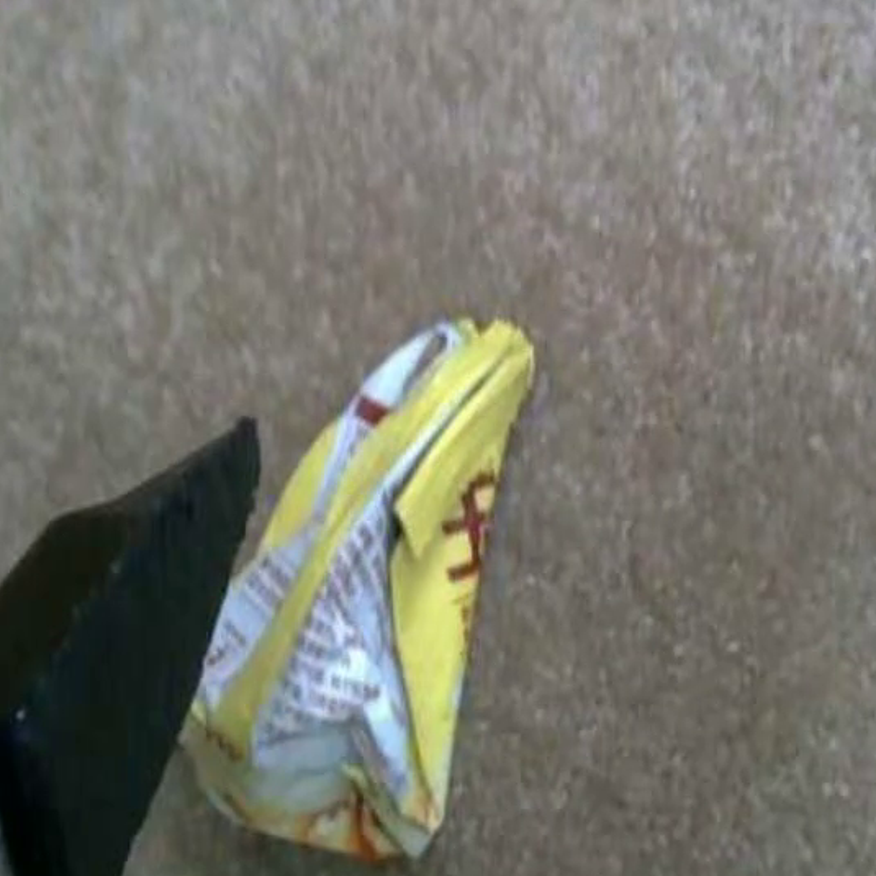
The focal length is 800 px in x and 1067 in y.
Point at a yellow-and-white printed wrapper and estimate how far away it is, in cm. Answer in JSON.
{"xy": [321, 722], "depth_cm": 15.6}
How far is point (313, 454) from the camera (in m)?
0.189
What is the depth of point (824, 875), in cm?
16.9
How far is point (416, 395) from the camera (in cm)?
18.3
